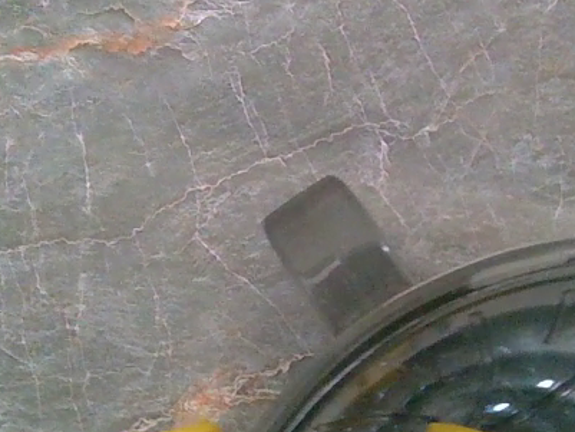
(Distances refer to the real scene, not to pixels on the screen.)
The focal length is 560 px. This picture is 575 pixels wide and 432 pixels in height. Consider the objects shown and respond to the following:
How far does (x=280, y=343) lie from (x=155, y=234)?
4.4 cm

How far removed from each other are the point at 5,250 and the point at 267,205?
0.072 m

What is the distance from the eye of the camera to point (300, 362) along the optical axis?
0.145 meters

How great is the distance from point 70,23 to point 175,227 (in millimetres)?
63

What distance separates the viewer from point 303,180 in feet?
0.490

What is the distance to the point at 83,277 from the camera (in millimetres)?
152

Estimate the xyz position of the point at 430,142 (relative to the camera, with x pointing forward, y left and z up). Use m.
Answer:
(0.147, -0.038, 0.019)

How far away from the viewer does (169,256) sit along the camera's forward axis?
0.151 meters

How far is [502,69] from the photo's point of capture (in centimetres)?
14.7

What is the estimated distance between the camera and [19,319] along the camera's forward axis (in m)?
0.153

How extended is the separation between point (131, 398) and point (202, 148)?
0.225 feet

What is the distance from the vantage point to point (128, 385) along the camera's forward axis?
14.9 centimetres

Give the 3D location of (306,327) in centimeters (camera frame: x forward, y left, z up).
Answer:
(14.6, -0.5, -2.9)

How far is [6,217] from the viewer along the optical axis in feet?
0.510

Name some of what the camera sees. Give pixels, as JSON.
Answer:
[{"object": "ribbed smoky dripper", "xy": [547, 345]}]
